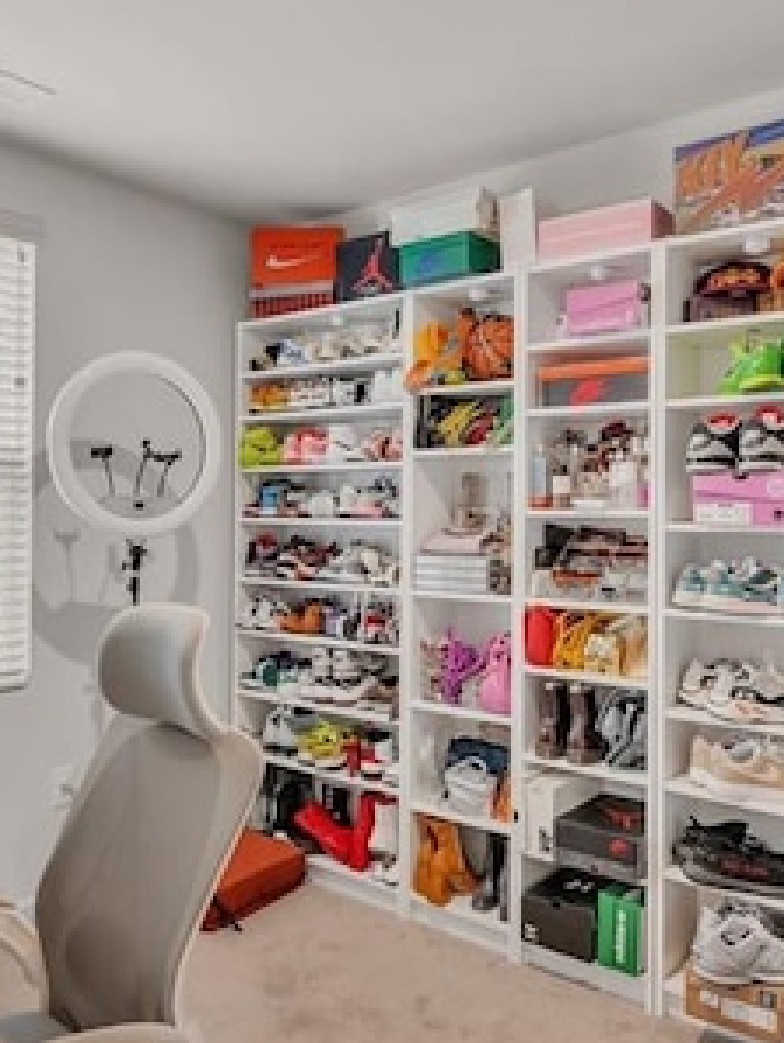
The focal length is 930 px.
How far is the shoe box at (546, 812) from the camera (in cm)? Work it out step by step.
Opposite edges: (549, 772), (549, 859)
True size ~ 27.2 cm
Size in pixels = 859 - 772 = 87 px
Depth = focal length * true size / size in pixels = 930 * 27.2 / 87 = 290.8 cm
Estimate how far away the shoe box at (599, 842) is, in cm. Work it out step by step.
Opposite edges: (553, 836), (645, 836)
True size ~ 27.6 cm
Size in pixels = 645 - 553 = 92 px
Depth = focal length * true size / size in pixels = 930 * 27.6 / 92 = 279.0 cm
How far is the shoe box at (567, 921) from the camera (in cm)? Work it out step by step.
Opposite edges: (565, 868), (565, 956)
True size ~ 26.9 cm
Size in pixels = 956 - 868 = 88 px
Depth = focal length * true size / size in pixels = 930 * 26.9 / 88 = 284.3 cm
